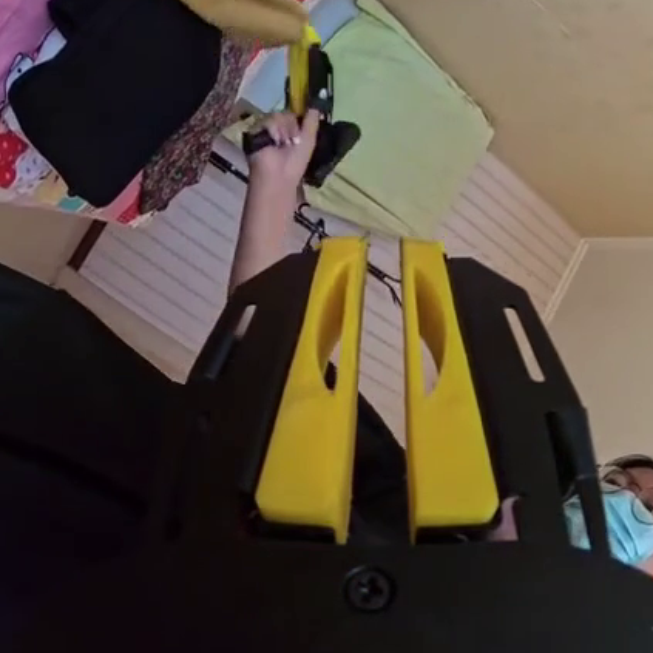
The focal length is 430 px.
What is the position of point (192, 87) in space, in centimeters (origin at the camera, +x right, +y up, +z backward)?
(-21.0, 34.2, -56.8)

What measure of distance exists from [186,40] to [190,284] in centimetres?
193.7

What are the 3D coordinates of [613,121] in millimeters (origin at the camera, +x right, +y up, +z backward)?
(1413, 983, -1673)

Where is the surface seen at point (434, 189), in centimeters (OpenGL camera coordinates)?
(57.3, 72.8, -219.2)

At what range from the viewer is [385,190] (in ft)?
6.921

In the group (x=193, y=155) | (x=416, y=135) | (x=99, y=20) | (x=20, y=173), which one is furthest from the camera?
(x=416, y=135)

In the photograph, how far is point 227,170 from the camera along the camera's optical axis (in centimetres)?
208.5

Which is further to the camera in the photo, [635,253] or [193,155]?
[635,253]

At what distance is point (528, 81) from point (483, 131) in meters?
0.439

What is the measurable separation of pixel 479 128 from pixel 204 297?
1813 millimetres

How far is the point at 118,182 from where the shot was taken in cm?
58.6

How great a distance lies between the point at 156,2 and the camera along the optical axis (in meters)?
0.359

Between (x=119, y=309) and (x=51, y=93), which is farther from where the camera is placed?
(x=119, y=309)

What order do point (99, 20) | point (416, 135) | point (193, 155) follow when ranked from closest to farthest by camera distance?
point (99, 20) < point (193, 155) < point (416, 135)

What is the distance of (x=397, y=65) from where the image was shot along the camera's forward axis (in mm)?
1924

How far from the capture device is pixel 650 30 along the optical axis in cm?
107.9

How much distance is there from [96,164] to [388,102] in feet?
5.992

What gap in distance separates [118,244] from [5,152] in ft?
6.184

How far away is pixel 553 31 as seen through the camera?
55.33 inches

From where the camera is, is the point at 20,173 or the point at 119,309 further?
the point at 119,309

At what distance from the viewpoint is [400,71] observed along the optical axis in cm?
193.6

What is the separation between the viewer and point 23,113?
0.349 metres

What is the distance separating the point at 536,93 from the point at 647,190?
894mm
